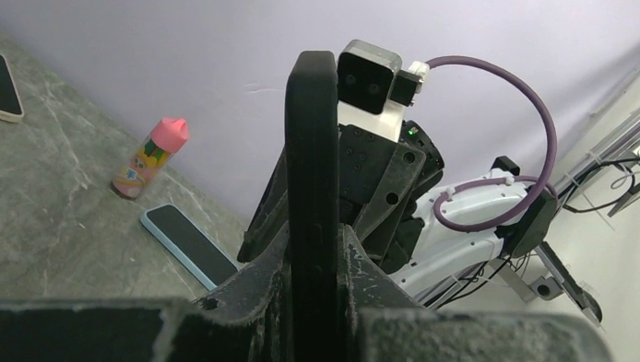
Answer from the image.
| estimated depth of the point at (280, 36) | 696 millimetres. |
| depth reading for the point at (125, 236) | 507 millimetres. |
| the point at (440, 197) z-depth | 454 millimetres. |
